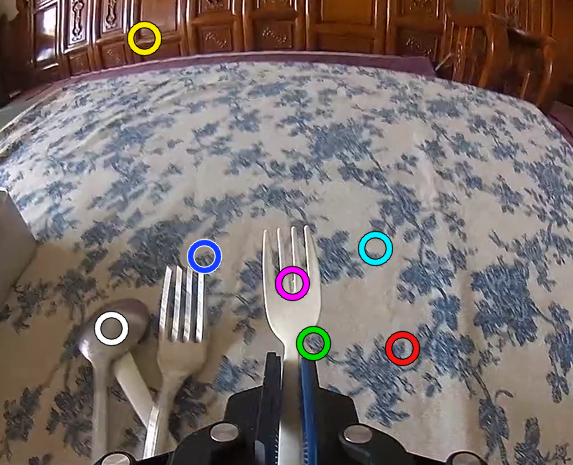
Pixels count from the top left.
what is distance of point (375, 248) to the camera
21.6cm
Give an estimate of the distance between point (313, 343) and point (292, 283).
3.9cm
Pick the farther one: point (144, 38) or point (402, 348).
point (144, 38)
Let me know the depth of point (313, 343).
16.8cm
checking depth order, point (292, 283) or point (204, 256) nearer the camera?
point (292, 283)
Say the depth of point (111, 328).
16.8cm
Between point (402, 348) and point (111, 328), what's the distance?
15.6cm
